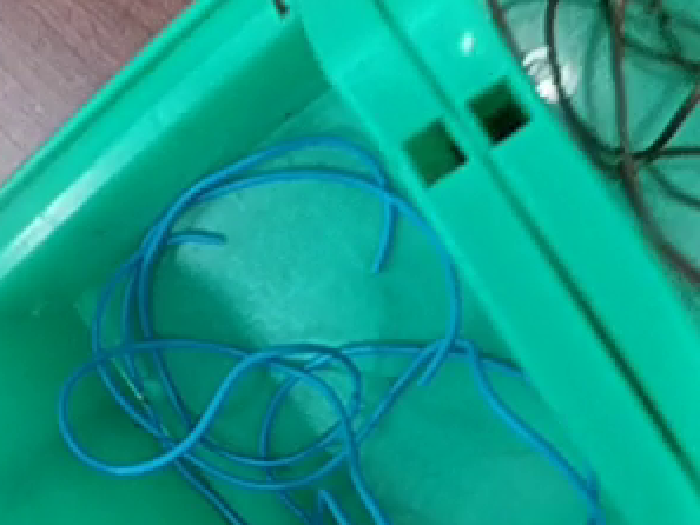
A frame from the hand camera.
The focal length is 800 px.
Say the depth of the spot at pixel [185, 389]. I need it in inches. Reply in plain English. The distance from the camera to the spot at pixel [185, 389] is 8 in.
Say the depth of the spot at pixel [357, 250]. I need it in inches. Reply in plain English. The distance from the camera to the spot at pixel [357, 250] is 7 in.
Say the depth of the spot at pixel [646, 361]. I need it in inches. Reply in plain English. The distance from the camera to the spot at pixel [646, 361] is 4 in.
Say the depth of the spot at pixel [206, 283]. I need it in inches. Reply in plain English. The distance from the camera to the spot at pixel [206, 283] is 8 in.
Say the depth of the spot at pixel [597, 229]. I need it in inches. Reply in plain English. The distance from the camera to the spot at pixel [597, 229] is 4 in.
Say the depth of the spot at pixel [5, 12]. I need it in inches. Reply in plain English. The distance from the camera to the spot at pixel [5, 12] is 8 in.
